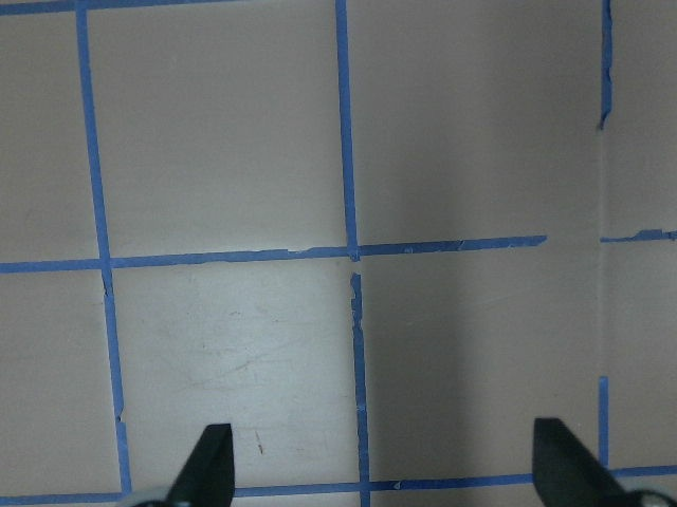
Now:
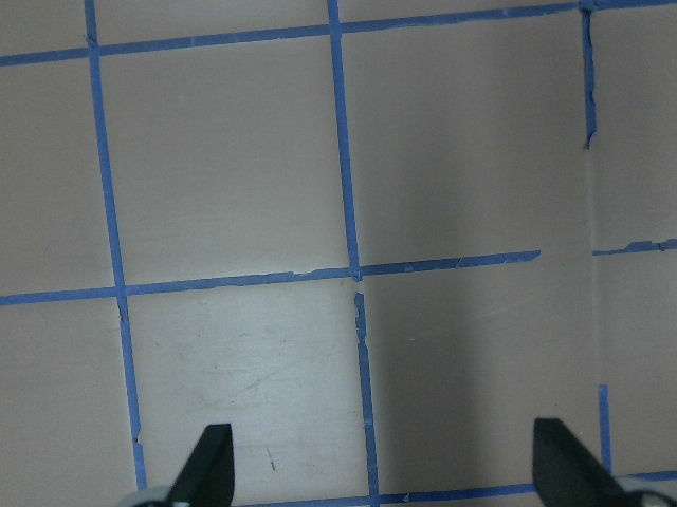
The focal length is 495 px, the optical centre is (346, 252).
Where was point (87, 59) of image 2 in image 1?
[73, 13]
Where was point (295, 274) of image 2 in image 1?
[290, 251]
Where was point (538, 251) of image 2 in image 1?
[544, 236]
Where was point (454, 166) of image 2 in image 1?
[460, 143]
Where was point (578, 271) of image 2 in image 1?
[584, 259]
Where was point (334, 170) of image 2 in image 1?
[335, 143]
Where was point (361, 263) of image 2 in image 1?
[359, 243]
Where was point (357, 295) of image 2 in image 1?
[353, 275]
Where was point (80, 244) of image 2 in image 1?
[63, 212]
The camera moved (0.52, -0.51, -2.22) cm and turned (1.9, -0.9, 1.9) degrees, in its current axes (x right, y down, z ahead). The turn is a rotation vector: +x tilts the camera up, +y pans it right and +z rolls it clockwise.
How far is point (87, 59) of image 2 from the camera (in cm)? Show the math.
Same point in image 1: (73, 13)
Lens distortion: small
Corrected for the turn = (73, 13) rotated by (-1.9, 0.9, -1.9) degrees = (80, 44)
Disparity in y = 44 - 59 = -15 px
Pixels from centre = 44 - 252 = -208 px
Depth = (focal length · move down - pixels from centre · move ahead) / disparity = (495 · (-0.51) - (-208) · (-2.22)) / (-15) = (-252.45 - 461.76) / (-15) = -714.21 / (-15) = 47.6 cm
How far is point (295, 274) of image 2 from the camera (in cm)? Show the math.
Same point in image 1: (290, 251)
Lens distortion: small
Corrected for the turn = (290, 251) rotated by (-1.9, 0.9, -1.9) degrees = (298, 269)
Disparity in y = 269 - 274 = -5 px, too small to triangulate
Depth ≈ 49.2 cm
